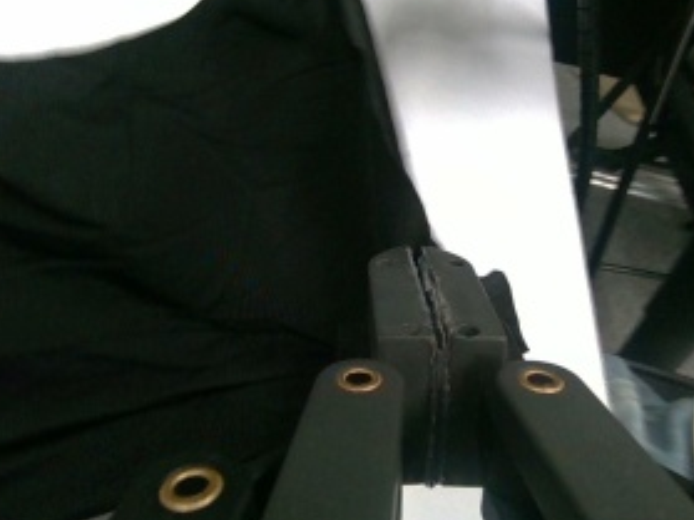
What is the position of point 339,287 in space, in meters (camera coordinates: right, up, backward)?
(-0.002, -0.009, -0.172)

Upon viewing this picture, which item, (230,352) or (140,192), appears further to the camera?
(140,192)

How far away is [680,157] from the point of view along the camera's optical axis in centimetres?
75.4

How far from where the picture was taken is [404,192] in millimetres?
195

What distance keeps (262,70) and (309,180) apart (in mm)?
64

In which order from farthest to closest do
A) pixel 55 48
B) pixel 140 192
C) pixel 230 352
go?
pixel 55 48
pixel 140 192
pixel 230 352

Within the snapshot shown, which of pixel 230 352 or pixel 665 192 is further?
pixel 665 192

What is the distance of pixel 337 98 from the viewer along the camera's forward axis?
0.733 ft

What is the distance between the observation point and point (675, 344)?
1.306 feet

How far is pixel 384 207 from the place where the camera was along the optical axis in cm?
19.1

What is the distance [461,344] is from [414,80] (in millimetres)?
191

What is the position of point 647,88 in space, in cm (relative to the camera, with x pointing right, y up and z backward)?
(47.6, 27.1, -82.8)

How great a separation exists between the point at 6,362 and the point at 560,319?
0.164 m

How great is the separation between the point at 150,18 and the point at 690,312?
387 millimetres

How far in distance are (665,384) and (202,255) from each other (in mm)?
319

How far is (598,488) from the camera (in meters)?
0.051

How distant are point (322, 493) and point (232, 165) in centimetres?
16.1

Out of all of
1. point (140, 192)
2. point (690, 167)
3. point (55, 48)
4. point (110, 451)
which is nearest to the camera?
point (110, 451)

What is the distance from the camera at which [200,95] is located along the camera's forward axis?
0.216 meters

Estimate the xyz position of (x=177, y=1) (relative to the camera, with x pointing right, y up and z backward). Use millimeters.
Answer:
(-78, 120, -250)

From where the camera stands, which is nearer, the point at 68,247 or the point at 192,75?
the point at 68,247

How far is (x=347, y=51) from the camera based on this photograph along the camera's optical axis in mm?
242

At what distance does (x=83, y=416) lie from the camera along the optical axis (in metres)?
0.129
